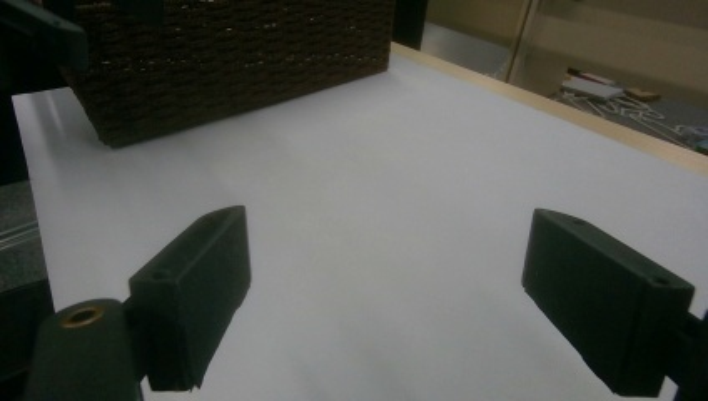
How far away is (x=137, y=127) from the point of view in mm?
358

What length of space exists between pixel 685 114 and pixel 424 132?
232.9 centimetres

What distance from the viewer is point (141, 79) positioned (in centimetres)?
33.9

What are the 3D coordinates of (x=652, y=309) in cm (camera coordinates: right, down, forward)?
(5.5, 2.0, 6.6)

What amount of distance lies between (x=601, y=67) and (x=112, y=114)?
5.655 ft

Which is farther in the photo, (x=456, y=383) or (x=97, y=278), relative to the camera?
(x=97, y=278)

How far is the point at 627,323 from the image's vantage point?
0.228 feet

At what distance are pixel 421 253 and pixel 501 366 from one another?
8.9 centimetres

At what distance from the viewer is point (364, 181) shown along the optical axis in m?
0.326

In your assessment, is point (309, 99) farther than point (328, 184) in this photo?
Yes

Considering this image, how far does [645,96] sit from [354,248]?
8.235 feet

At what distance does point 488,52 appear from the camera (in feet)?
6.177

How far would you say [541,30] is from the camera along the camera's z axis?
1592 millimetres

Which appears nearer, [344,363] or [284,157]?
[344,363]

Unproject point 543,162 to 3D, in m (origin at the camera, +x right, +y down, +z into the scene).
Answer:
(0.187, -0.037, 0.355)

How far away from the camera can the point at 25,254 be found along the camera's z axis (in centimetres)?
111.1

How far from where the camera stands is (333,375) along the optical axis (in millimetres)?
193

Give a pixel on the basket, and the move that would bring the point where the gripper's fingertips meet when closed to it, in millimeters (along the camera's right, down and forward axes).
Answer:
(234, 57), offset (-134, -158, 270)
